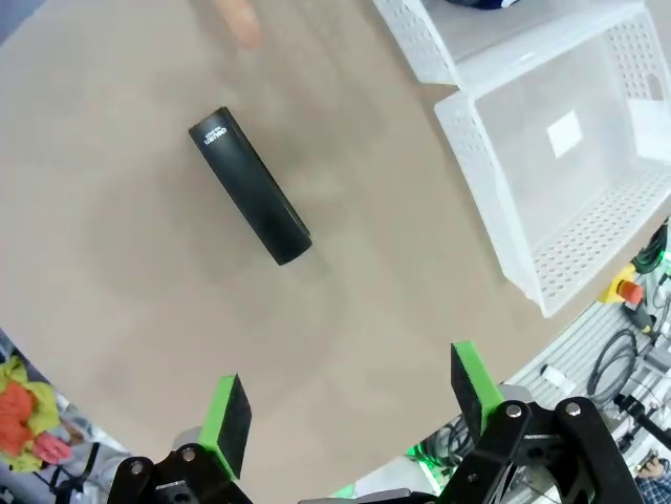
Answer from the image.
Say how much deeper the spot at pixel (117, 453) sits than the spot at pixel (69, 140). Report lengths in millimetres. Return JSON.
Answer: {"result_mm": 1083}
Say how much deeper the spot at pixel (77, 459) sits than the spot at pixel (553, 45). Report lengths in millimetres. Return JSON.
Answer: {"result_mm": 995}
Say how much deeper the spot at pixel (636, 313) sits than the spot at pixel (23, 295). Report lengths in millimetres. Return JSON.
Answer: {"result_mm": 386}
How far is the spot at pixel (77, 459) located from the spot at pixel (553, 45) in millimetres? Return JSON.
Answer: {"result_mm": 1945}
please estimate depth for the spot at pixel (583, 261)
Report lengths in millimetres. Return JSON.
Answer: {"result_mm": 322}
